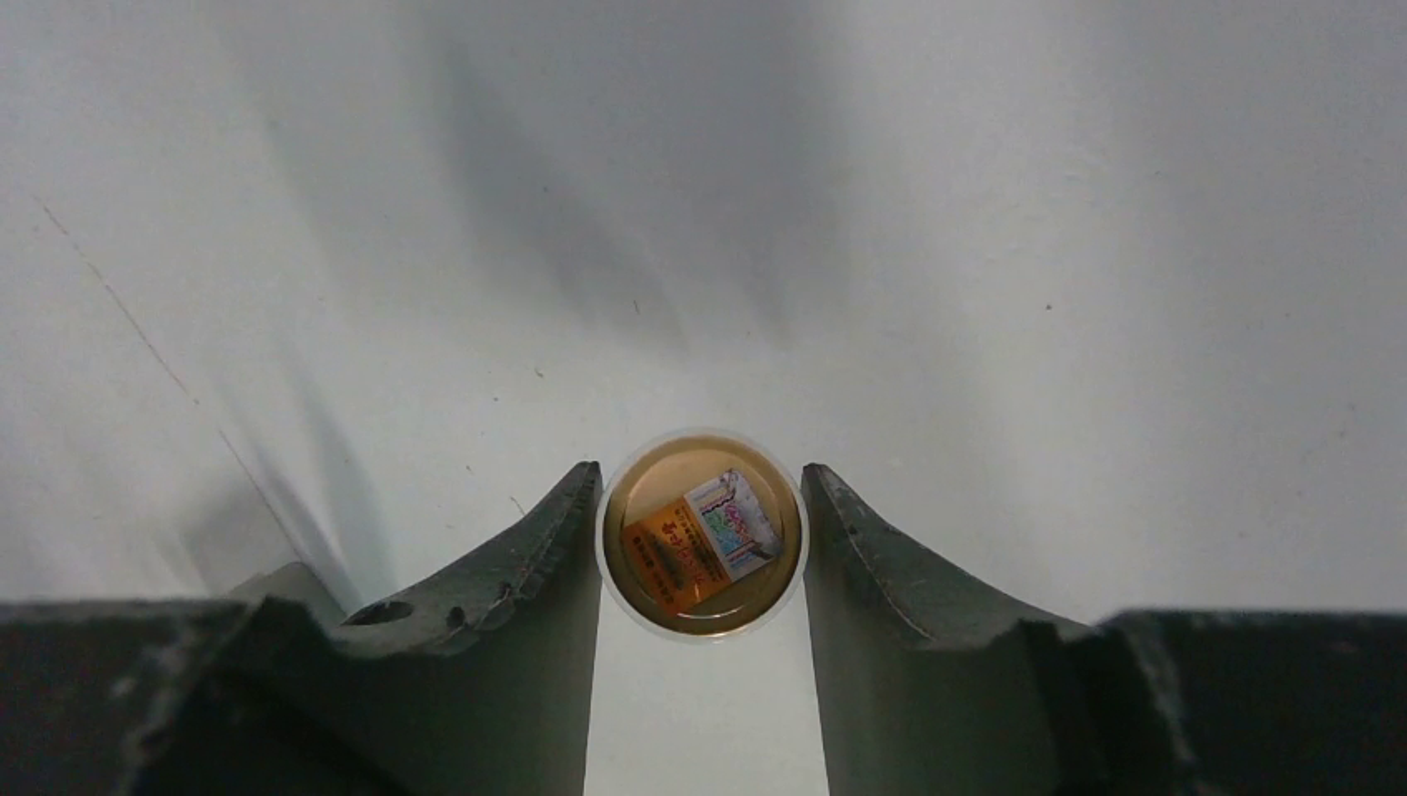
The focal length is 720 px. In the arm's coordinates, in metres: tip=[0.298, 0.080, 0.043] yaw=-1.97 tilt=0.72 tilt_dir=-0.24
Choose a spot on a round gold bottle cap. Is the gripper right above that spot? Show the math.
Round gold bottle cap: pixel (691, 456)
Where the gripper would land: (706, 483)
Offset right in the image: about 0.000 m
Offset up in the image: about 0.010 m
Image right, in the arm's axes = (cos(yaw), sin(yaw)) = (cos(-1.97), sin(-1.97)) = (-0.389, -0.921)
Image up, in the arm's axes = (-sin(yaw), cos(yaw)) = (0.921, -0.389)
Move = offset right * image right + offset up * image up = 0.000 * (-0.389, -0.921) + 0.010 * (0.921, -0.389) = (0.009, -0.004) m
New position = tip + move = (0.298, 0.080) + (0.009, -0.004) = (0.307, 0.076) m
Length of the move = sqrt(0.009^2 + (-0.004)^2) = 0.010 m
Lined up (within 0.02 m)? 0.010 < 0.02, so yes
